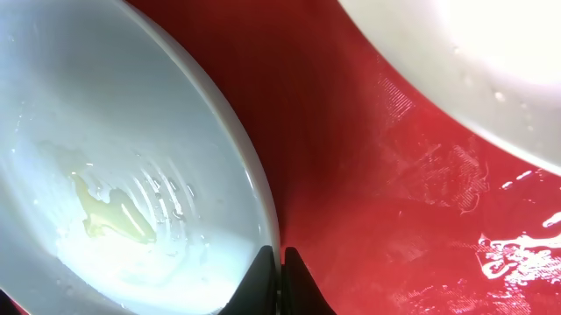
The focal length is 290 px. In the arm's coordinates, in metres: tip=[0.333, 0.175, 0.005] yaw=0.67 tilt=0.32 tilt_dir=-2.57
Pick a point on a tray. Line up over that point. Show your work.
Tray: at (351, 157)
Where the gripper would land: (287, 238)
Gap right in the image ≈ 0.019 m
Gap up in the image ≈ 0.036 m
Image right, in the arm's axes = (cos(yaw), sin(yaw)) = (cos(0.67), sin(0.67)) = (0.784, 0.621)
Image up, in the arm's axes = (-sin(yaw), cos(yaw)) = (-0.621, 0.784)
Move = gap right · image right + gap up · image up = 0.019 · (0.784, 0.621) + 0.036 · (-0.621, 0.784) = (-0.007, 0.040) m
New position = tip + move = (0.333, 0.175) + (-0.007, 0.040) = (0.326, 0.215) m
Length of the move = √((-0.007)² + 0.040²) = 0.041 m
Lined up to begin with (within 0.02 m)? 0.041 ≥ 0.02, so no
